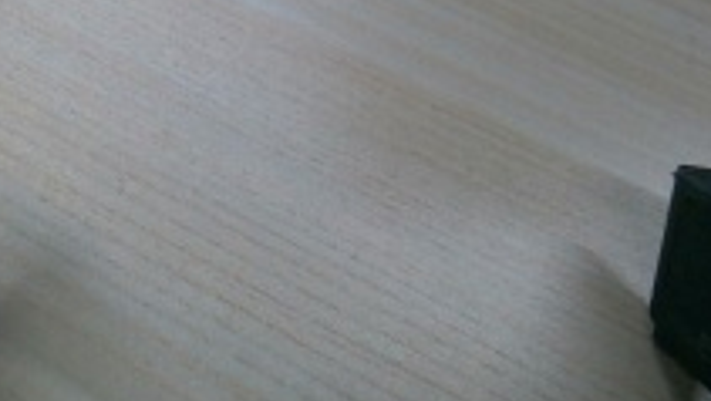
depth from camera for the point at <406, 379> 3.9 in from the camera.
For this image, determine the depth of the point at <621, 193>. The camera is 4.5 in from the point at <621, 193>.
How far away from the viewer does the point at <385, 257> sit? It's about 4.1 in away.
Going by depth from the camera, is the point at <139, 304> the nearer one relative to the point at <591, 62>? Yes.
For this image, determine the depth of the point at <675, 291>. It's roughly 3.5 in from the lens.
